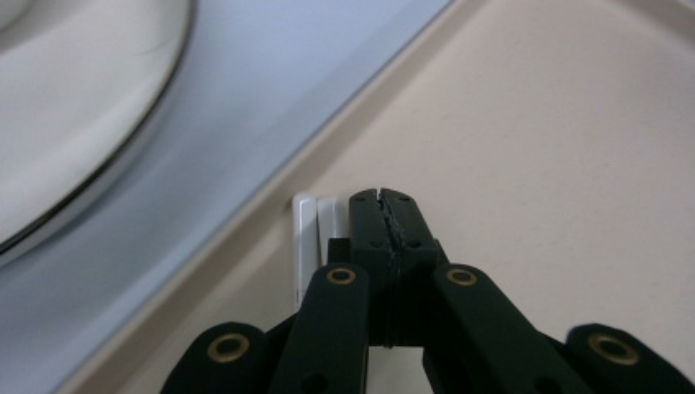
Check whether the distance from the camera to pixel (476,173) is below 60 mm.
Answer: no
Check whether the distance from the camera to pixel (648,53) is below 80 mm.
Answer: no
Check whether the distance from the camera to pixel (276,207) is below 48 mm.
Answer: no
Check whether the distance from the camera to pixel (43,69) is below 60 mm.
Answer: no
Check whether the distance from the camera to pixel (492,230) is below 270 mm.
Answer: yes
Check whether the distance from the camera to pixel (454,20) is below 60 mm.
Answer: no
